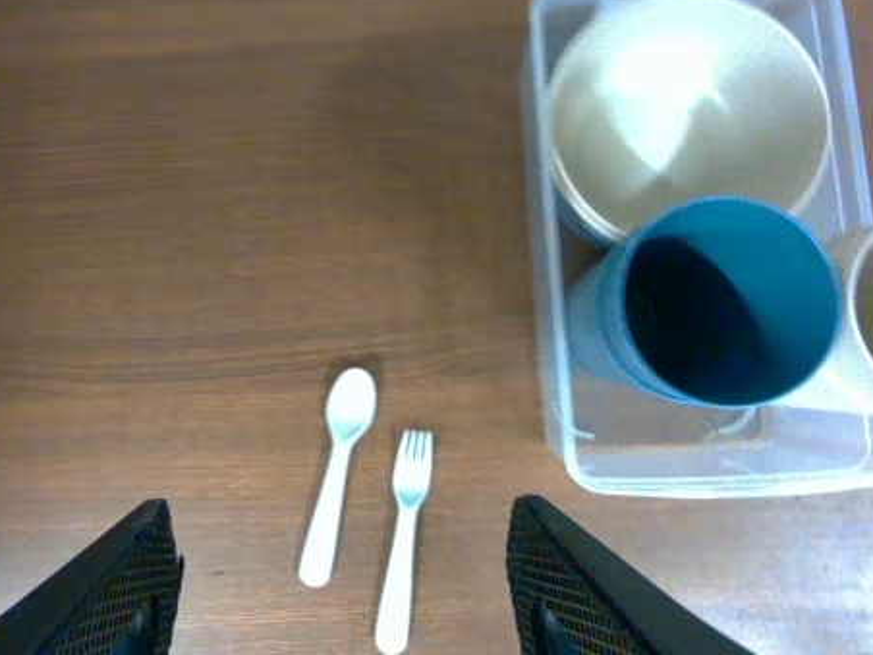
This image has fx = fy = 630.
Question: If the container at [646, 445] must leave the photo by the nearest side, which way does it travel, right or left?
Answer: right

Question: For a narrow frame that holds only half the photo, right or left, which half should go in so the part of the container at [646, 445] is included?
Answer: right

